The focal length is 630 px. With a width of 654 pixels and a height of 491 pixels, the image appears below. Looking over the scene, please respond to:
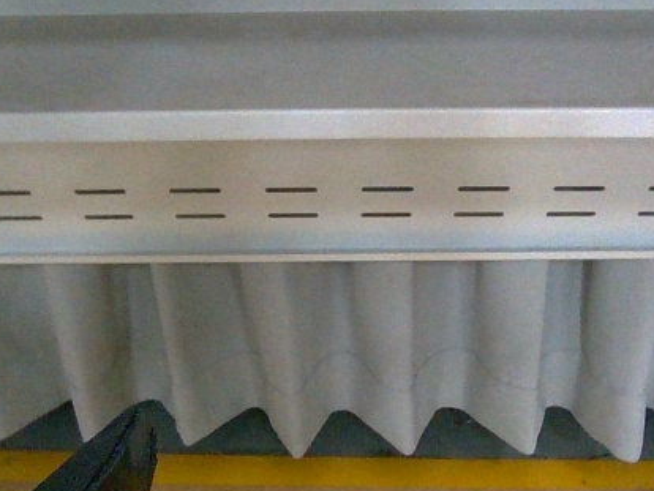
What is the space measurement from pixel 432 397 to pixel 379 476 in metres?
0.118

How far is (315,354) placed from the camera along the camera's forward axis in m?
0.794

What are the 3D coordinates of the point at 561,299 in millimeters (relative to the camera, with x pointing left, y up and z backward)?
(-283, -65, -755)

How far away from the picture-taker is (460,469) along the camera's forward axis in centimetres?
77.0

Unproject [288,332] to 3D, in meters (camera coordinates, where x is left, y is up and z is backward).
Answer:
(0.046, -0.103, -0.744)

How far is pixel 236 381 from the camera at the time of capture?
0.809 m

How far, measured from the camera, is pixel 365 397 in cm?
79.5

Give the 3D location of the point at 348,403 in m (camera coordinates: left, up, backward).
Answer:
(-0.027, -0.199, -0.786)

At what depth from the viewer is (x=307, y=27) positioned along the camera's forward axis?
0.546 metres

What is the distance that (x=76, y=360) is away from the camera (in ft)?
2.535

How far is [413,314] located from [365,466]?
200 millimetres

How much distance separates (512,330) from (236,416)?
351 millimetres

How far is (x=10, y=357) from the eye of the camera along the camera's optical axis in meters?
0.818

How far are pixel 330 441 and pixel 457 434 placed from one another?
6.32 inches

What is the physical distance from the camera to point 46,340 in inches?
32.25

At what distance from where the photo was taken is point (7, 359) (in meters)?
0.817

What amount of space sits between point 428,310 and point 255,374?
240 millimetres

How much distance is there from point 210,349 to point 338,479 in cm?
22.6
